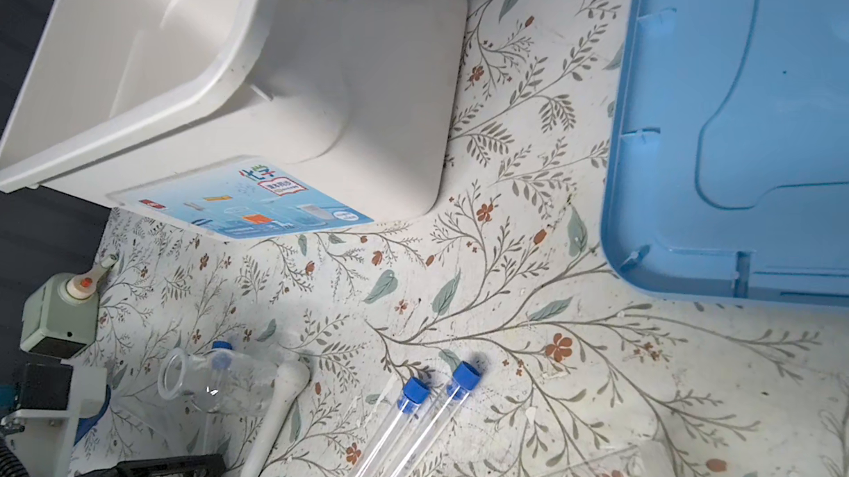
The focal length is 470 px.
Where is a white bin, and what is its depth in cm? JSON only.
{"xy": [237, 94], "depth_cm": 20.8}
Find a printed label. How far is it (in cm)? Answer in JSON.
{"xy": [242, 201], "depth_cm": 33.9}
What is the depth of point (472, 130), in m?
0.347
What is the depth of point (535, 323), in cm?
28.1
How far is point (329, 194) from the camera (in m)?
0.311
